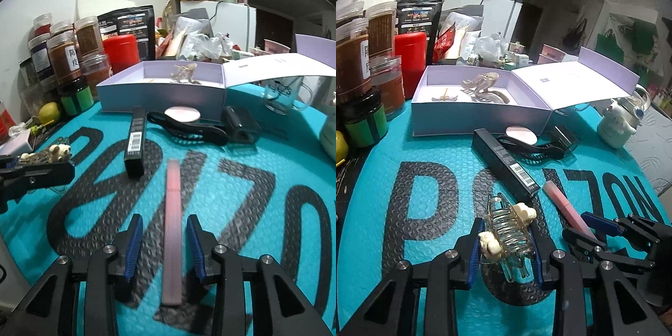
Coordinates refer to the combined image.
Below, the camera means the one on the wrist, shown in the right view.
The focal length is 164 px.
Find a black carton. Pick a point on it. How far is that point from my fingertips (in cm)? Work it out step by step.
Where the fingertips would meet: at (502, 222), depth ≈ 13.1 cm
Black carton: at (504, 162), depth ≈ 19.0 cm
Ahead = object depth − fingertip depth = 19.0 − 13.1 = 5.9 cm
Right of the fingertips ≈ 0.2 cm
Down from the fingertips ≈ -5.5 cm
Straight-line distance = √(ahead² + right² + down²) = √(5.9² + 0.2² + (-5.5)²) = 8.1 cm
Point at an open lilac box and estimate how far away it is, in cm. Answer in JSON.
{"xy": [477, 117], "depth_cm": 22.7}
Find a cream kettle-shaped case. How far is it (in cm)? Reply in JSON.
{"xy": [619, 125], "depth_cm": 30.7}
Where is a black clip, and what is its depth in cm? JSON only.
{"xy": [531, 149], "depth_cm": 22.4}
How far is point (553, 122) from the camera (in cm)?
34.7
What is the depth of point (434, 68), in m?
0.304
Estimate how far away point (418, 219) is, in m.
0.145
